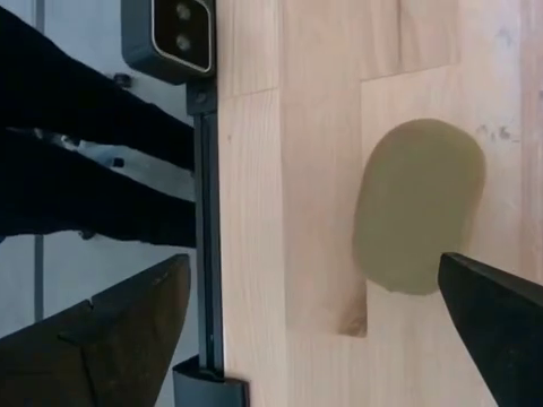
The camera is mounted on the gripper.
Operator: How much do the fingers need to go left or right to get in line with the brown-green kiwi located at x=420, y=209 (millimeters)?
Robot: right by 42
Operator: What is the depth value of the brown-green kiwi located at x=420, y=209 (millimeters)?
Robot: 136
